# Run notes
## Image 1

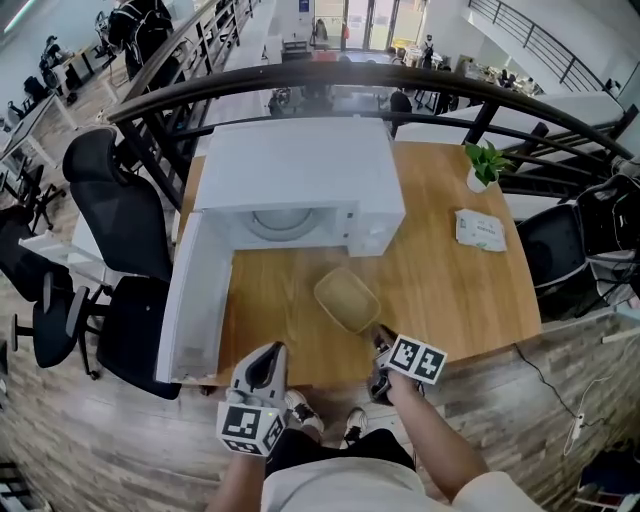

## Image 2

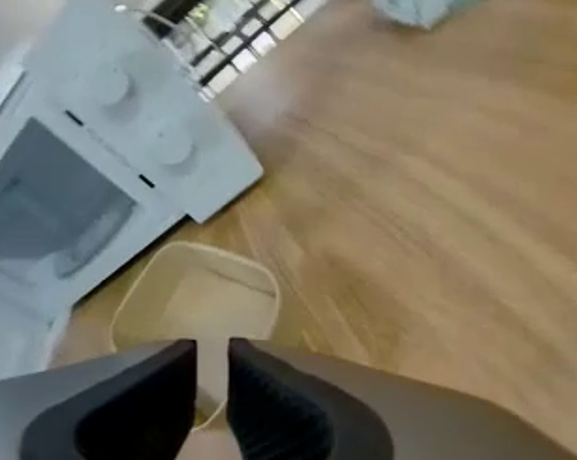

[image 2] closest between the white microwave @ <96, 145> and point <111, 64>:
point <111, 64>
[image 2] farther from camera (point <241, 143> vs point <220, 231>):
point <220, 231>
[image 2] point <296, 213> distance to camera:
271 mm
